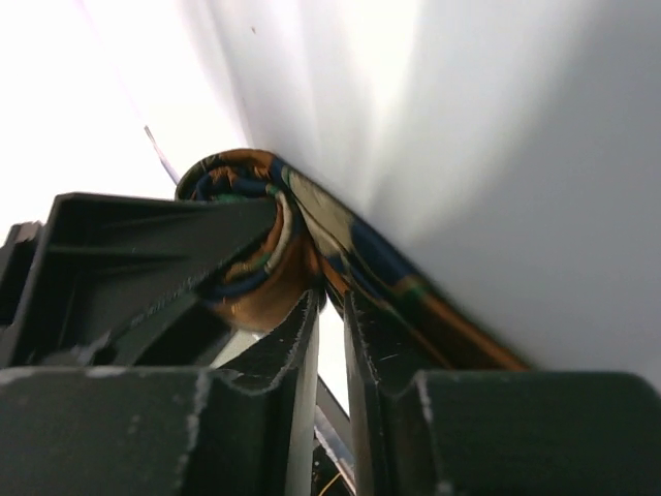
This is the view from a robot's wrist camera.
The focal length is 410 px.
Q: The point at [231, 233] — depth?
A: 0.163 meters.
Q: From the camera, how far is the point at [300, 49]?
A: 0.114 meters.
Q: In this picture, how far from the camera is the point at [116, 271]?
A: 0.151 meters.
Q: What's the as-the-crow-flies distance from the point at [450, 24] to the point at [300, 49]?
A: 0.057 meters.
